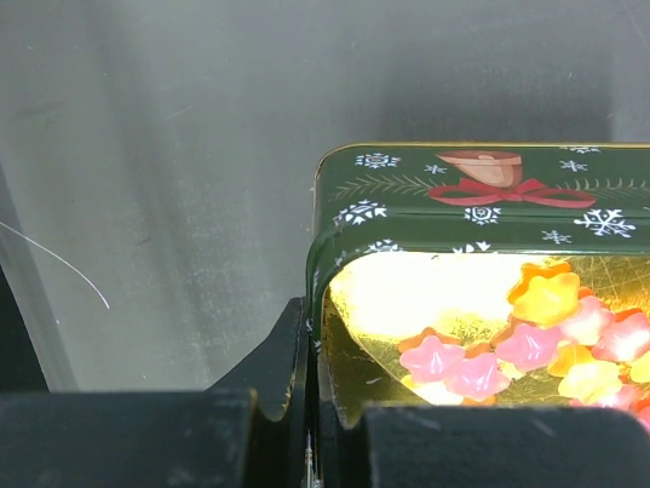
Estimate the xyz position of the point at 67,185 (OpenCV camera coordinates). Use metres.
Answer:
(-0.117, -0.026, 0.210)

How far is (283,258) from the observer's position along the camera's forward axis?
0.736ft

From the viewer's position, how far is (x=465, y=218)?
0.10 meters

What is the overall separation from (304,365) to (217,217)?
0.451ft

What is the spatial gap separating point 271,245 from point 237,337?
51 millimetres

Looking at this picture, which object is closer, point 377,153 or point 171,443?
point 171,443

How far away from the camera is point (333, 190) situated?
0.351ft

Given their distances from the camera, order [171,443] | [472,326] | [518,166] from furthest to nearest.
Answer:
[472,326]
[518,166]
[171,443]

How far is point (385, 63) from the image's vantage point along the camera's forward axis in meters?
0.20

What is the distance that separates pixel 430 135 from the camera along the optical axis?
0.21 meters

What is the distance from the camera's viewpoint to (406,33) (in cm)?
19.8

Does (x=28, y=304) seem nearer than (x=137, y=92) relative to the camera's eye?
No

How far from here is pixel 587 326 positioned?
145 millimetres

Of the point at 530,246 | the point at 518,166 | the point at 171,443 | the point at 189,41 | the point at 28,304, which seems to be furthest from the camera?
the point at 28,304

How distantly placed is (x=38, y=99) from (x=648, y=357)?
250 mm

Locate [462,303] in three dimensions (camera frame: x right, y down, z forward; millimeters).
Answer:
(41, 18, 141)

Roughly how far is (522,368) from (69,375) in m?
0.21

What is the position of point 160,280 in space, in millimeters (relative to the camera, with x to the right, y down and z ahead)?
(-79, 17, 225)

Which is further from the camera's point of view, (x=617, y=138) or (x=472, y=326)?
(x=617, y=138)

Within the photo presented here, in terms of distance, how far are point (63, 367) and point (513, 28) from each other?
265 millimetres

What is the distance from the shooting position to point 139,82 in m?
0.20

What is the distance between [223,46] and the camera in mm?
196
